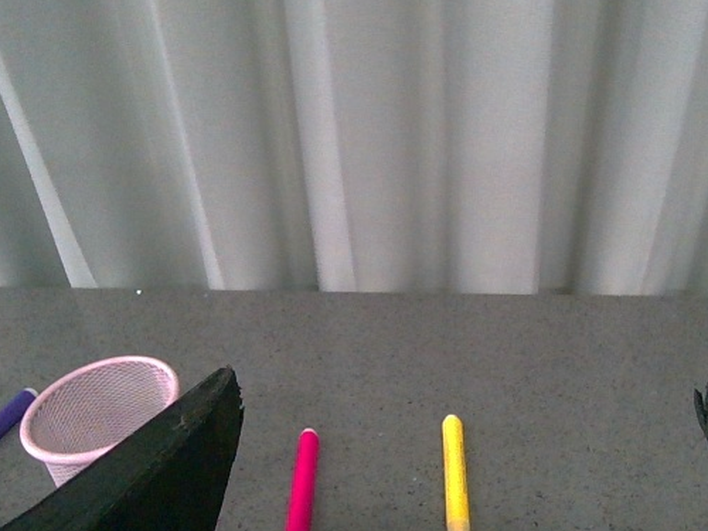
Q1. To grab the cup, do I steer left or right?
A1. left

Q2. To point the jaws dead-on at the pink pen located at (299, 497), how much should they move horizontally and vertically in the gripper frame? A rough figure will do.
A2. 92 millimetres to the left and 276 millimetres down

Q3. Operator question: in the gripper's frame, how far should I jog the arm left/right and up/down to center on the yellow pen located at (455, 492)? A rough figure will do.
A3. 19 millimetres to the right and 272 millimetres down

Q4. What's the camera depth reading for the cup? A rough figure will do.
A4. approximately 359 millimetres

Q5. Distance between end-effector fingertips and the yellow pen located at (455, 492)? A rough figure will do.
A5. approximately 331 millimetres

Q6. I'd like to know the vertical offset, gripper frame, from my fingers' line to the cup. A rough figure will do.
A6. 193 millimetres down

